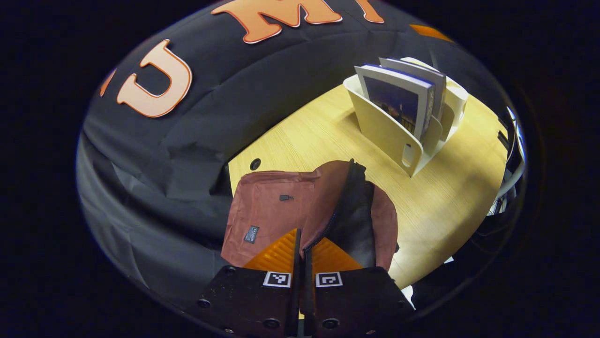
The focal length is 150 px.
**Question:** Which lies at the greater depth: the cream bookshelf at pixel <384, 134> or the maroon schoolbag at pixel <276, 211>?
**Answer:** maroon schoolbag

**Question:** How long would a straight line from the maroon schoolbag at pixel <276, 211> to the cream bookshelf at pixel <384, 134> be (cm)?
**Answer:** 33.1

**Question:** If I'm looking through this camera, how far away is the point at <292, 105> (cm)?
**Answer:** 56.1

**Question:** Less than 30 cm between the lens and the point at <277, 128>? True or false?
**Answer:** false

